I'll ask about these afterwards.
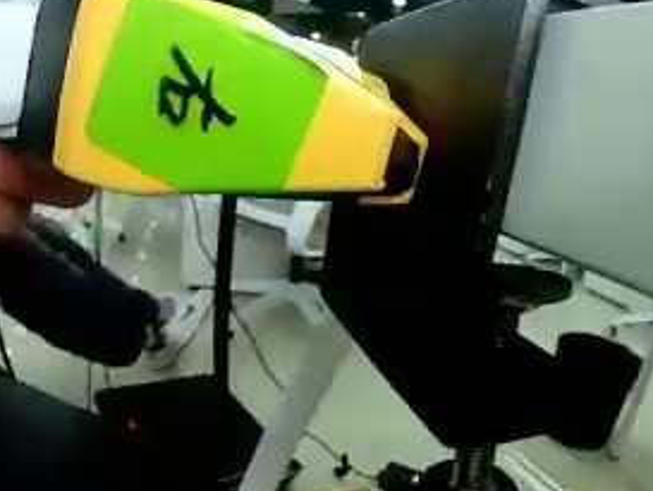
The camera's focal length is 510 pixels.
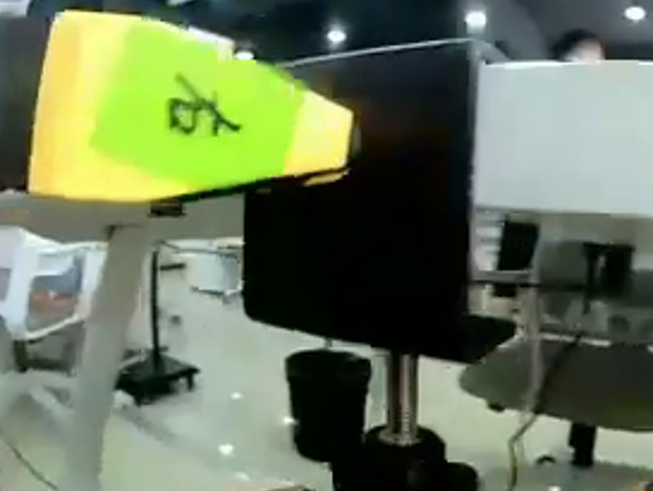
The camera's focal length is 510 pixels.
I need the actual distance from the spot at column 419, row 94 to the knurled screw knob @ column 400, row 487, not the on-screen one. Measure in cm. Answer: 8.0 centimetres
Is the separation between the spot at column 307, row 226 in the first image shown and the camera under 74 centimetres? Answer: No
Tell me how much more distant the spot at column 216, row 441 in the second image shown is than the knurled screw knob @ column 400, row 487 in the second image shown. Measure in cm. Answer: 140.2 centimetres
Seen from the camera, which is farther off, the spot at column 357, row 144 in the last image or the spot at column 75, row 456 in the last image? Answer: The spot at column 75, row 456 in the last image
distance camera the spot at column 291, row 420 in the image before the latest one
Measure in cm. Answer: 77.3 centimetres
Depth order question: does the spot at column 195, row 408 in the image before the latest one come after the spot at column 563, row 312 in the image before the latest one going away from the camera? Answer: No
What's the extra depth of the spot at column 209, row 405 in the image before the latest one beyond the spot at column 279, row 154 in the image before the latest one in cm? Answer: 107.9 centimetres
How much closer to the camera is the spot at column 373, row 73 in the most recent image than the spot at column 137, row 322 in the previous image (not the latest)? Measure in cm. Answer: 119.4 centimetres
